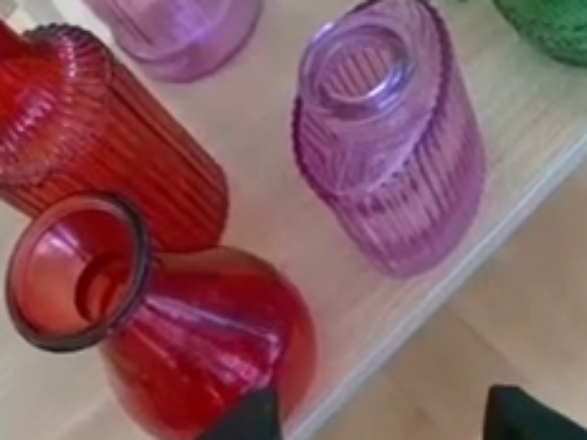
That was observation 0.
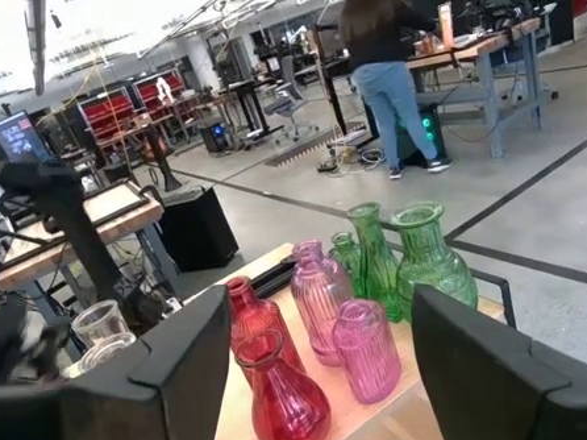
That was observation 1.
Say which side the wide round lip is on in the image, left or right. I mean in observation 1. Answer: right
